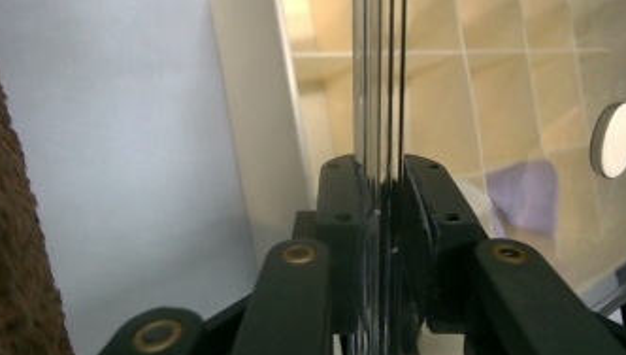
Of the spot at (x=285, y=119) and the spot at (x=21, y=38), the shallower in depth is the spot at (x=285, y=119).
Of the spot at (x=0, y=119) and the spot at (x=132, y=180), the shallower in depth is the spot at (x=0, y=119).
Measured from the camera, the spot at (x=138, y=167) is 17.3 cm away.
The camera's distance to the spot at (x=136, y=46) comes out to 17.1 cm.
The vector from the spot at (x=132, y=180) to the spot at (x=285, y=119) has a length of 8.3 cm.
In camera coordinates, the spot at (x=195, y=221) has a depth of 18.4 cm.
